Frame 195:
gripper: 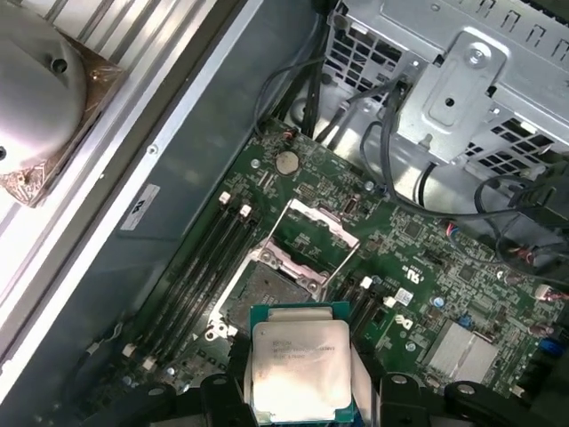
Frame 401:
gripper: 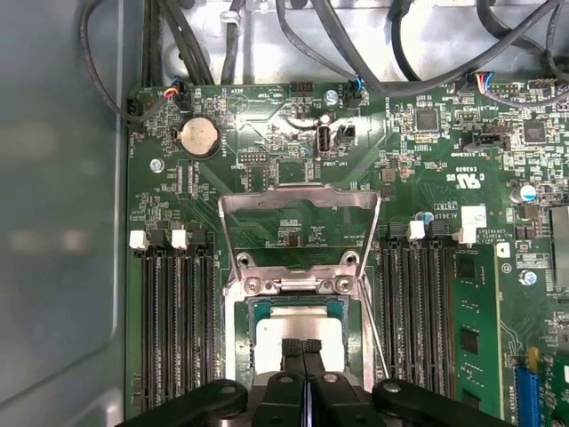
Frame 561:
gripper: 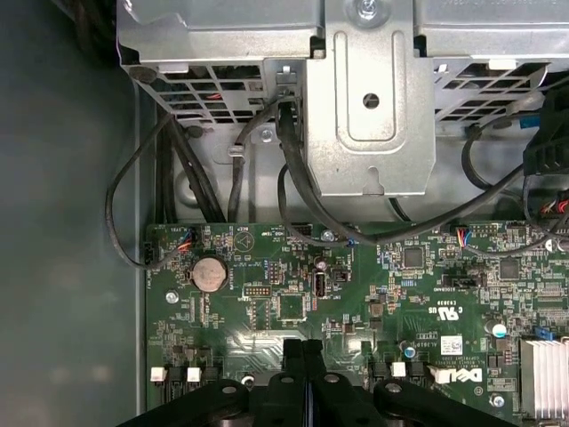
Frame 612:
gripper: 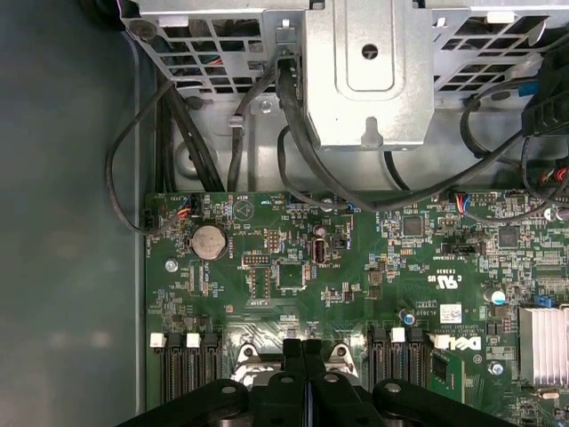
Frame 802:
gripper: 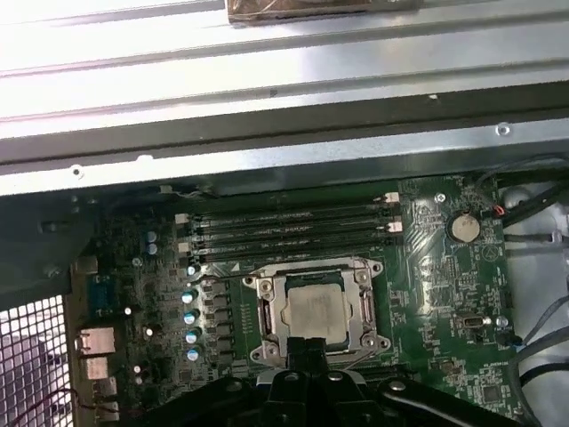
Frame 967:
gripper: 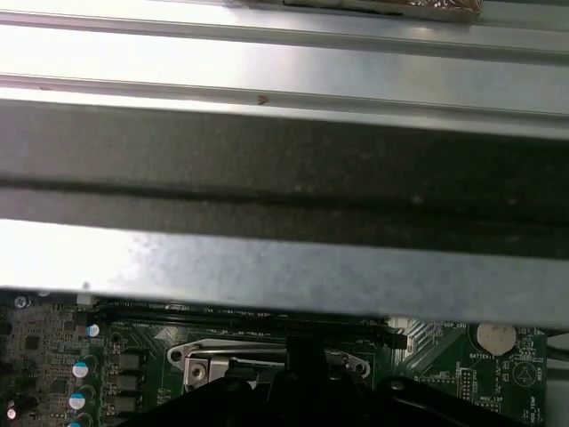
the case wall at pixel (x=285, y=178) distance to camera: 3.4 cm
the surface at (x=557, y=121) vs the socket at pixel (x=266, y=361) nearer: the socket at pixel (x=266, y=361)
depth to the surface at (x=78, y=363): 17.0 cm
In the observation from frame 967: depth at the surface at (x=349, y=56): 21.6 cm
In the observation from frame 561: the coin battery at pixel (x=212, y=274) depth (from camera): 20.7 cm
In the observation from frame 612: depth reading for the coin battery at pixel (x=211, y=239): 20.8 cm
